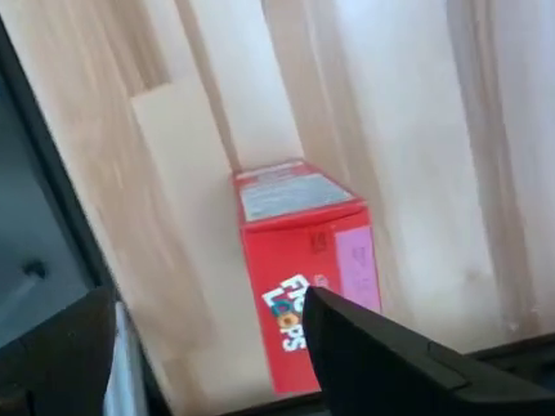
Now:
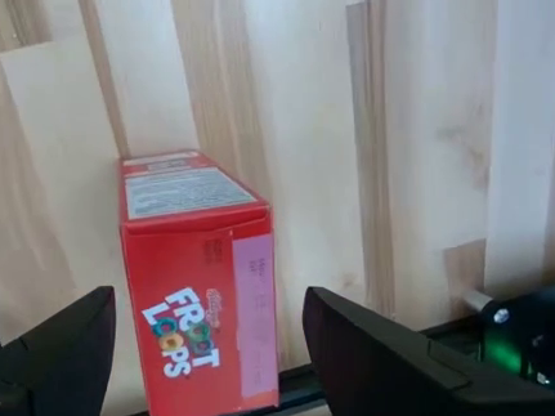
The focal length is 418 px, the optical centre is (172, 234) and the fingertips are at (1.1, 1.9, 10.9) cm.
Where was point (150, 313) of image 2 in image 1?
[268, 297]
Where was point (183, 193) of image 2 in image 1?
[290, 197]
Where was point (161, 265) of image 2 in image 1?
[275, 257]
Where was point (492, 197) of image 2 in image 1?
out of view
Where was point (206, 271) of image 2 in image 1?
[313, 260]
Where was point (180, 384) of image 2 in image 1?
[297, 357]
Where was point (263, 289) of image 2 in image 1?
[365, 273]
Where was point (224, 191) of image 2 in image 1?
[326, 192]
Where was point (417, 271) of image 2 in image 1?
out of view
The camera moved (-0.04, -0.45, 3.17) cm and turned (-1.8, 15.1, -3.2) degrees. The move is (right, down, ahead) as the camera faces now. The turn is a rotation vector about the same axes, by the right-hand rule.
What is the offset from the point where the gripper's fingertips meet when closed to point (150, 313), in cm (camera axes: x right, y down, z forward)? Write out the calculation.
Match in image 1: (268, 297)
Lens distortion: small
Corrected for the turn = (268, 297) rotated by (1.8, -15.1, 3.2) degrees = (153, 284)
Disparity in y = 284 - 313 = -29 px
Pixels from centre = 284 - 234 = 50 px
Depth = (focal length * move down - pixels from centre * move ahead) / disparity = (418 * (-0.45) - 50 * 3.17) / (-29) = (-188.1 - 158.5) / (-29) = -346.6 / (-29) = 12.0 cm
Right of the camera = (x - centre x) * depth / focal length = (150 - 172) * 12.0 / 418 = -0.6 cm
Down from the camera = (y - centre y) * depth / focal length = (313 - 234) * 12.0 / 418 = 2.3 cm
Offset = (right, down, depth) - fingertips = (-0.6, 2.3, 12.0) - (1.1, 1.9, 10.9) = (-1.7, 0.4, 1.1) cm
Between the fingers? maybe
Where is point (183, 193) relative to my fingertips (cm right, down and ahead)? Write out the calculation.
Match in image 1: (290, 197)
Lens distortion: small
Corrected for the turn = (290, 197) rotated by (1.8, -15.1, 3.2) degrees = (179, 189)
Disparity in x = 179 - 183 = -4 px, too small to triangulate
Depth by eye: about 13.7 cm
Right of the camera = (x - centre x) * depth / focal length = (183 - 172) * 13.7 / 418 = 0.4 cm
Down from the camera = (y - centre y) * depth / focal length = (193 - 234) * 13.7 / 418 = -1.3 cm
Offset = (right, down, depth) - fingertips = (0.4, -1.3, 13.7) - (1.1, 1.9, 10.9) = (-0.7, -3.2, 2.8) cm
Between the fingers? no
